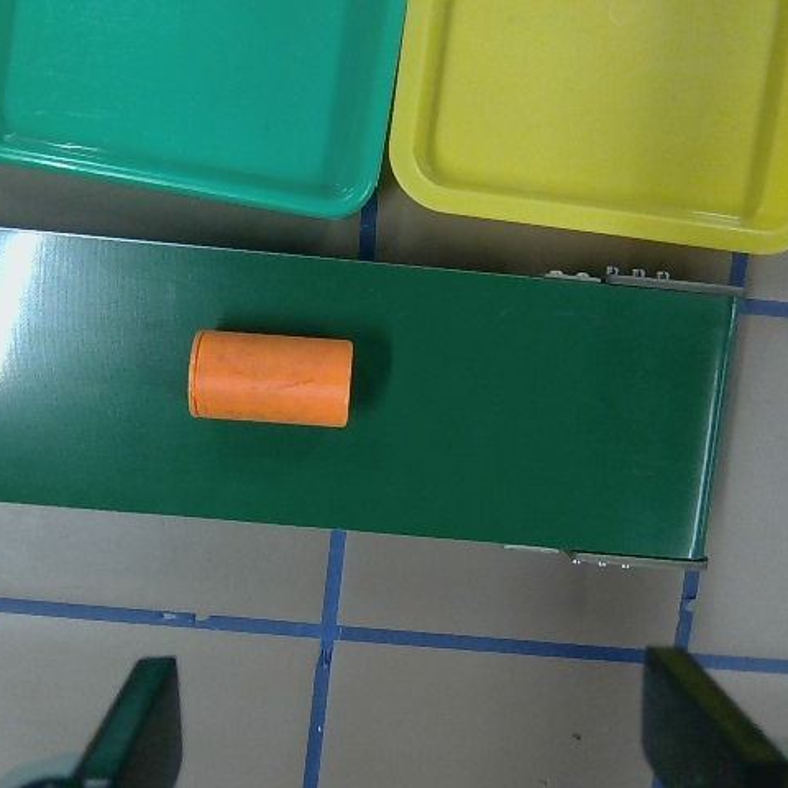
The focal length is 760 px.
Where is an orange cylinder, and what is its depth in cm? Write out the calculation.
Location: (245, 376)
Opposite edges: (189, 372), (348, 384)
Size in the image = √((348 - 189)² + (384 - 372)²) = 159 px
Real size ≈ 8.1 cm
Depth = focal length · real size / size in the image = 760 · 8.1 / 159 = 38.7 cm
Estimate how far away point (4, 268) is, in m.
0.41
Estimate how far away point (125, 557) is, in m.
0.50
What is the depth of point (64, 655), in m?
0.51
